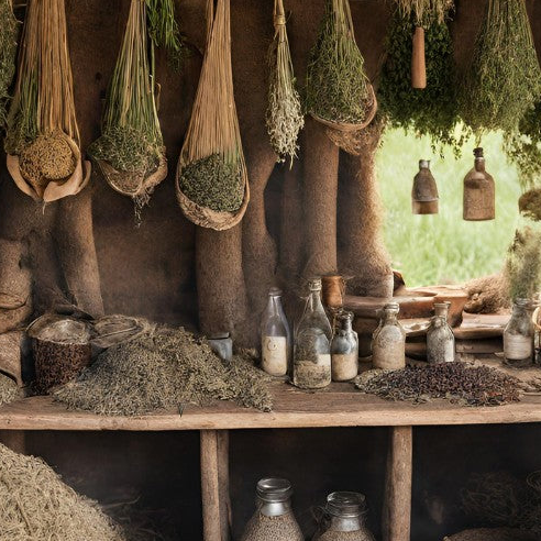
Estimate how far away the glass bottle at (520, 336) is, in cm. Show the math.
Edges: (518, 298), (518, 365)
True span ≈ 30.8 cm
Apparent span = 365 − 298 = 67 px
Focal length ≈ 920 px
Depth = focal length × true span / apparent span = 920 × 30.8 / 67 = 422.9 cm
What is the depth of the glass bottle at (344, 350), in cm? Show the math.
Edges: (344, 309), (344, 382)
True span ≈ 31.4 cm
Apparent span = 382 − 309 = 73 px
Depth = focal length × true span / apparent span = 920 × 31.4 / 73 = 395.7 cm
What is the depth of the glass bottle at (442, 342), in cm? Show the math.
Edges: (439, 315), (441, 363)
True span ≈ 21.7 cm
Apparent span = √((441 − 439)² + (363 − 315)²) = 48 px
Depth = focal length × true span / apparent span = 920 × 21.7 / 48 = 415.9 cm
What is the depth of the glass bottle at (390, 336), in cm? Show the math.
Edges: (389, 301), (389, 371)
True span ≈ 30.5 cm
Apparent span = 371 − 301 = 70 px
Depth = focal length × true span / apparent span = 920 × 30.5 / 70 = 400.9 cm
